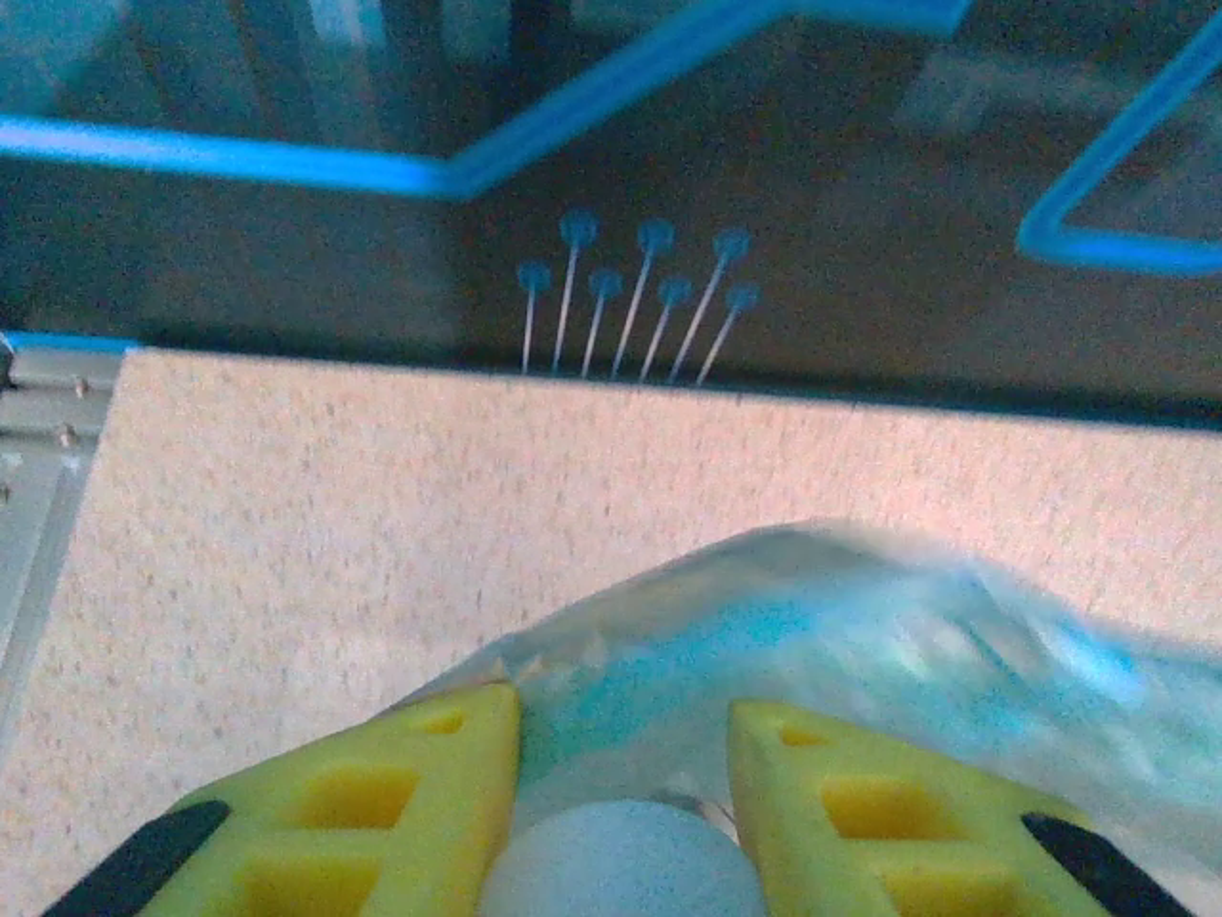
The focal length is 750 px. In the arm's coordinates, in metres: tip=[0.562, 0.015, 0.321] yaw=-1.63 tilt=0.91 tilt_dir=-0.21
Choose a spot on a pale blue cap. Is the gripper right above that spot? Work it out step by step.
Pale blue cap: at (621, 864)
Spot straight below the gripper: (506, 777)
Offset right in the picture: about -0.003 m
Offset up in the picture: about -0.014 m
Picture right, in the arm's axes = (cos(yaw), sin(yaw)) = (cos(-1.63), sin(-1.63)) = (-0.059, -0.998)
Picture up, in the arm's axes = (-sin(yaw), cos(yaw)) = (0.998, -0.059)
Move = offset right * picture right + offset up * picture up = -0.003 * (-0.059, -0.998) + (-0.014) * (0.998, -0.059) = (-0.014, 0.004) m
Target = tip + move = (0.562, 0.015) + (-0.014, 0.004) = (0.548, 0.019) m
Distance to move = sqrt((-0.014)^2 + 0.004^2) = 0.015 m
Lined up (within 0.02 m)? 0.015 < 0.02, so yes
